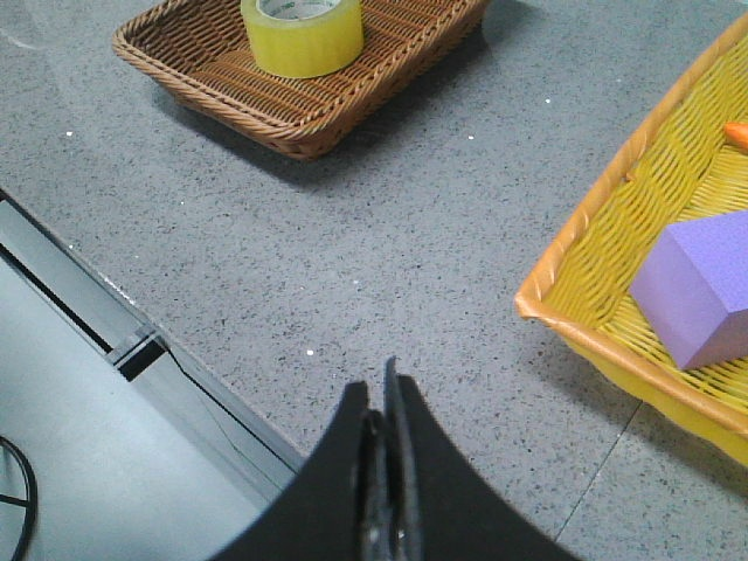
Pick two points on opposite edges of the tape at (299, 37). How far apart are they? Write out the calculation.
True span ≈ 10.5 cm
Opposite edges: (249, 39), (362, 39)
Apparent span = 362 - 249 = 113 px
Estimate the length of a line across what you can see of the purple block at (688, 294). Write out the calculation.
True span ≈ 8.1 cm
Opposite edges: (688, 221), (688, 367)
Apparent span = 367 - 221 = 146 px
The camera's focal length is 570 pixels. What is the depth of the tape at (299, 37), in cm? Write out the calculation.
Depth = focal length × true span / apparent span = 570 × 10.5 / 113 = 53.0 cm
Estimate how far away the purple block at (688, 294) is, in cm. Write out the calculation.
Depth = focal length × true span / apparent span = 570 × 8.1 / 146 = 31.6 cm
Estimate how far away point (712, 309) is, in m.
0.294
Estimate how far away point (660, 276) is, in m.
0.328
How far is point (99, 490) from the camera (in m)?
1.209
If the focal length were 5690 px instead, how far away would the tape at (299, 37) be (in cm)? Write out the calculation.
Depth = focal length × true span / apparent span = 5690 × 10.5 / 113 = 528.7 cm
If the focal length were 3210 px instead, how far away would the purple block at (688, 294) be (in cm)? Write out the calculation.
Depth = focal length × true span / apparent span = 3210 × 8.1 / 146 = 178.1 cm
